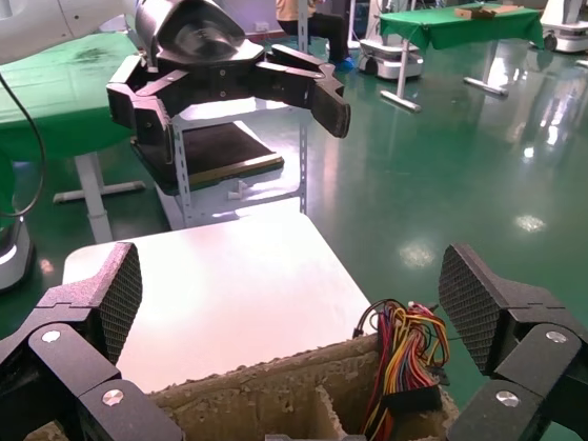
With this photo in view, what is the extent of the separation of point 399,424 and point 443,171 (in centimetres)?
261.9

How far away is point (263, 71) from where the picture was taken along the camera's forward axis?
1.042 feet

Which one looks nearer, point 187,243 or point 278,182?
point 187,243

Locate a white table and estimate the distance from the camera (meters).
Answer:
(221, 286), 0.926 meters

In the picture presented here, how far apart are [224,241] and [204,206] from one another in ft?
2.352

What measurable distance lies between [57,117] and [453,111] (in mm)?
3208

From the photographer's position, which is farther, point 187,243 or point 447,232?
point 447,232

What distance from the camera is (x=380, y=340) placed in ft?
1.479

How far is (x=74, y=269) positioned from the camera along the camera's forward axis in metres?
0.968

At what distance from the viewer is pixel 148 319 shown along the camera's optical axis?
84.4 centimetres

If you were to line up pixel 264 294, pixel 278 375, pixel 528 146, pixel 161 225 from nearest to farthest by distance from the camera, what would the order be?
pixel 278 375 < pixel 264 294 < pixel 161 225 < pixel 528 146

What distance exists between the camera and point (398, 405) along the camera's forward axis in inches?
16.31

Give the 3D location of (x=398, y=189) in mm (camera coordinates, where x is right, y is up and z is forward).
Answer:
(587, 172, 2671)

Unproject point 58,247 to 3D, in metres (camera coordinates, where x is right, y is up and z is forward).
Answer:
(-1.115, -0.130, 2.085)

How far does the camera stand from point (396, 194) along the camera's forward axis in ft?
8.658

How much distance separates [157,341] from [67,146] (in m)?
0.787

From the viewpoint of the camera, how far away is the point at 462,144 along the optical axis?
10.474ft

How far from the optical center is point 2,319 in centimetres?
169.3
